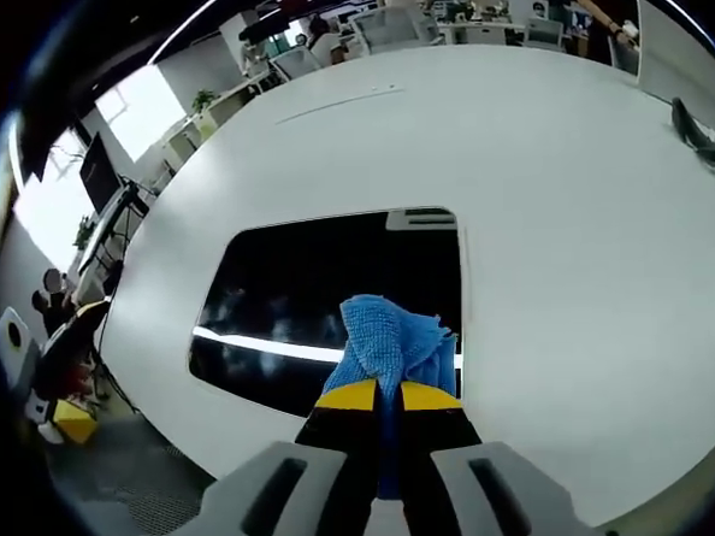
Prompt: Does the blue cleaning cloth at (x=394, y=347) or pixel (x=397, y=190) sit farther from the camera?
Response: pixel (x=397, y=190)

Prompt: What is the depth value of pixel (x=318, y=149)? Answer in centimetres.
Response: 32.0 cm

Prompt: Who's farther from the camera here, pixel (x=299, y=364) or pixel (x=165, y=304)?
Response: pixel (x=165, y=304)

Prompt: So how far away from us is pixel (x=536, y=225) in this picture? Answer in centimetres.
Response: 15.3 cm

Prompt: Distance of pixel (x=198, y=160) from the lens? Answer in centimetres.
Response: 60.9 cm

